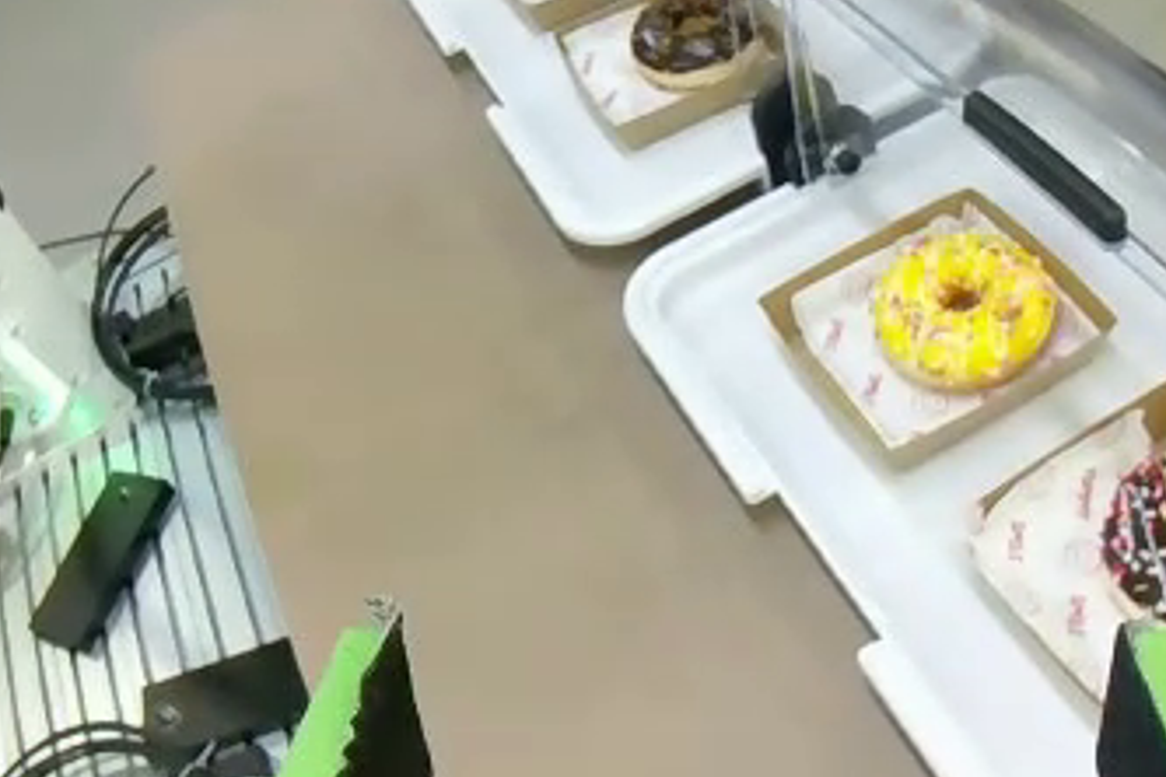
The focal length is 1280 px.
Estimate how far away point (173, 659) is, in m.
0.823
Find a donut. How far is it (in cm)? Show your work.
Position in the image: (961, 302)
Opposite edges: (873, 311), (1055, 311)
Size in the image = 1055 − 873 = 182 px
Actual size ≈ 9.5 cm
Distance from the camera = focal length × actual size / size in the image = 1280 × 9.5 / 182 = 66.8 cm
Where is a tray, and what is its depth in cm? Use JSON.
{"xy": [992, 712], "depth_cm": 52.6}
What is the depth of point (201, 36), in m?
1.090
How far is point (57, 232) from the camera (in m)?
2.401
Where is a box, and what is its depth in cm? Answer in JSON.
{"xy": [992, 404], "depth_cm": 62.6}
